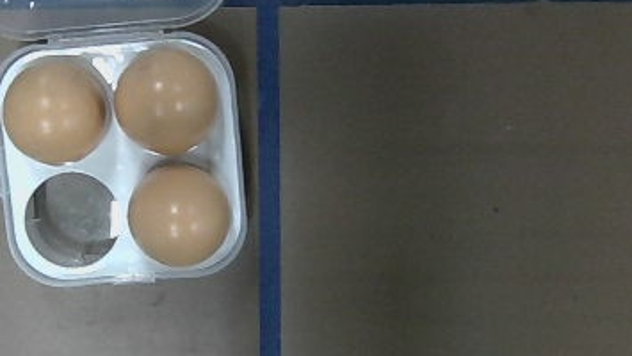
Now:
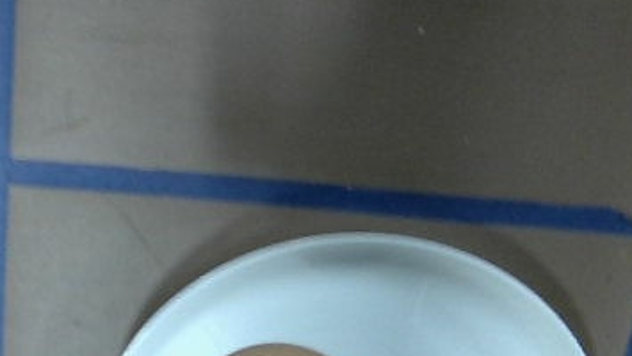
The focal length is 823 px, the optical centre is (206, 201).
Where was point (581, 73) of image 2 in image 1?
out of view
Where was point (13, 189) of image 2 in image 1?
out of view
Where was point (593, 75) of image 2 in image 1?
out of view
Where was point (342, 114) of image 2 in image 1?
out of view
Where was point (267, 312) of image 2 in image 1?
out of view
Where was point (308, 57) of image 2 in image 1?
out of view
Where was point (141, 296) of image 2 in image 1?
out of view
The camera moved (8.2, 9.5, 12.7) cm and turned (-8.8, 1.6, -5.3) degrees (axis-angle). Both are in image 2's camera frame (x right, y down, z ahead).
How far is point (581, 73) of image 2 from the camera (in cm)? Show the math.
In image 1: out of view, so can't triangulate
Estimated depth ≈ 27.2 cm
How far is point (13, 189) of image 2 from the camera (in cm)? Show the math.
In image 1: out of view, so can't triangulate
Estimated depth ≈ 28.7 cm
